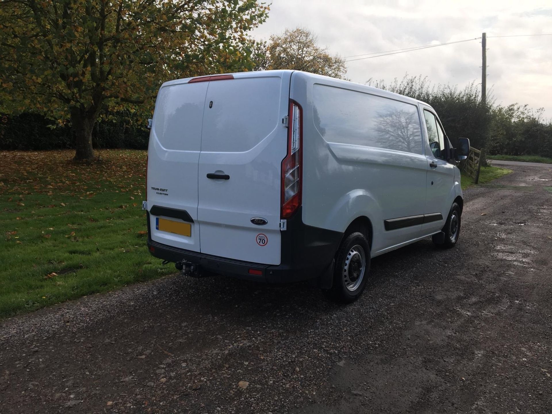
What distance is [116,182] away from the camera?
1257cm

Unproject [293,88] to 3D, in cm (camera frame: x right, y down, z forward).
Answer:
(14, -98, 358)

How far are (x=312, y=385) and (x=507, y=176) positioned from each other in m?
20.4

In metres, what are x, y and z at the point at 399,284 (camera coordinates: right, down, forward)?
(1.46, 0.92, 5.13)

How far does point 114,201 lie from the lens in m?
9.94

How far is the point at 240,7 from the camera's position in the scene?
13.5 meters

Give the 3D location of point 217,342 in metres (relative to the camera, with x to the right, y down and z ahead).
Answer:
(-0.48, 1.11, 3.56)

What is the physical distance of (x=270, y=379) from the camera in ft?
9.98

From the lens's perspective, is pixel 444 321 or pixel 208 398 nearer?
pixel 208 398

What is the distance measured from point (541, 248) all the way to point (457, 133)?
16.0m

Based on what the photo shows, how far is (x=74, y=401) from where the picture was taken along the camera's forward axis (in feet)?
9.04

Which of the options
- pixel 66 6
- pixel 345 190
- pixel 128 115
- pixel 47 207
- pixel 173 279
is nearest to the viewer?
pixel 345 190

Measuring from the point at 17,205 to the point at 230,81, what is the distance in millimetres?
7187

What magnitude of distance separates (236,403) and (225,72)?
12.0 meters

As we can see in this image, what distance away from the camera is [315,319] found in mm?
4055

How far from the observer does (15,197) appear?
32.1 ft

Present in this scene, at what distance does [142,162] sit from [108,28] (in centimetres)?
597

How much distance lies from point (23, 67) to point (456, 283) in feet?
38.5

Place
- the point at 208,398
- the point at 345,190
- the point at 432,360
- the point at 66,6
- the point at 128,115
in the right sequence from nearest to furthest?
the point at 208,398
the point at 432,360
the point at 345,190
the point at 66,6
the point at 128,115

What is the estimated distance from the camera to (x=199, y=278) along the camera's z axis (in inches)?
193

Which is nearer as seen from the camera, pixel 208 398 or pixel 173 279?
pixel 208 398

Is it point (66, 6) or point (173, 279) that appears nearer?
point (173, 279)

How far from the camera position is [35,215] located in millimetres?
8203
